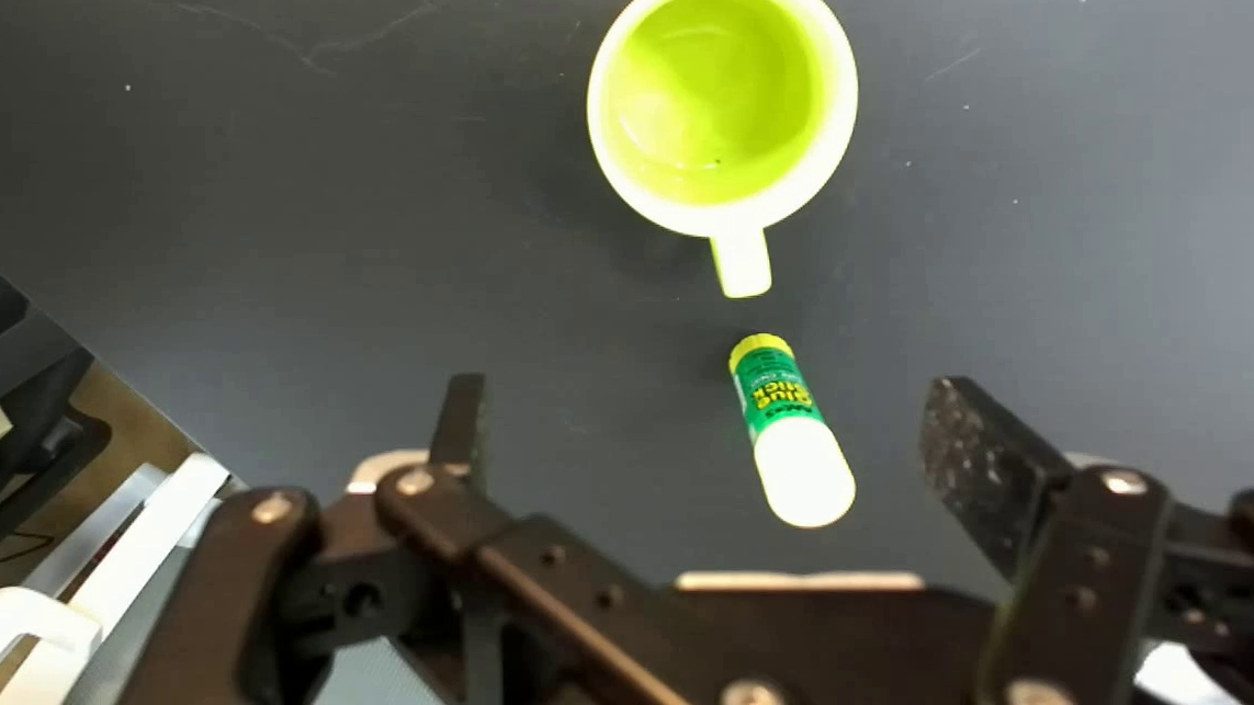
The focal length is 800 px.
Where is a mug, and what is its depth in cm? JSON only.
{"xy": [716, 101], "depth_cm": 34.4}
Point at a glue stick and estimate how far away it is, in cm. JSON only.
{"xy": [776, 410], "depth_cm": 31.6}
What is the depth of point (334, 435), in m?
0.426
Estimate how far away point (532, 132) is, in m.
0.359
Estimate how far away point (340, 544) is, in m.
0.111
